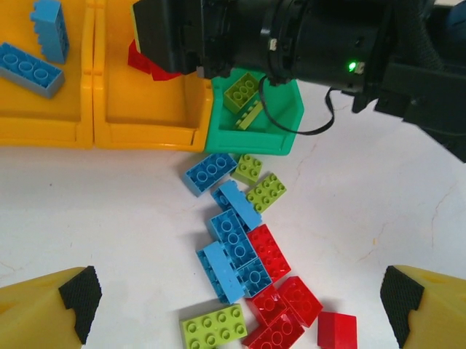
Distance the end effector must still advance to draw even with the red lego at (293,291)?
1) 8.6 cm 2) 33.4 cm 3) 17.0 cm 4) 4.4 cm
3
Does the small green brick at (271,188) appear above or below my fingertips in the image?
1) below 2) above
2
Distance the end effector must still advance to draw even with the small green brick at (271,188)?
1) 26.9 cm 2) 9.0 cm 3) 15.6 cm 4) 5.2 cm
1
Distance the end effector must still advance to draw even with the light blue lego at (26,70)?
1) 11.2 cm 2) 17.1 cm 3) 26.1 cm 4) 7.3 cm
3
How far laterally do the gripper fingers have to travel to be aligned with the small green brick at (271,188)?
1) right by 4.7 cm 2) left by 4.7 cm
1
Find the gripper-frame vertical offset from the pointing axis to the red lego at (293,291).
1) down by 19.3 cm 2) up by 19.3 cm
1
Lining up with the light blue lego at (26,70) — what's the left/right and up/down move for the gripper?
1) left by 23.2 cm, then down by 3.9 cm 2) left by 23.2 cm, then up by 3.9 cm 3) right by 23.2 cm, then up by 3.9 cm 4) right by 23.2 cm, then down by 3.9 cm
2
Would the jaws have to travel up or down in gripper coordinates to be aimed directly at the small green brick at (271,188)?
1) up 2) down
2
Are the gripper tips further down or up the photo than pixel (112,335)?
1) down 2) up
2
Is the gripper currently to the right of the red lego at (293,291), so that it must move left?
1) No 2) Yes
1
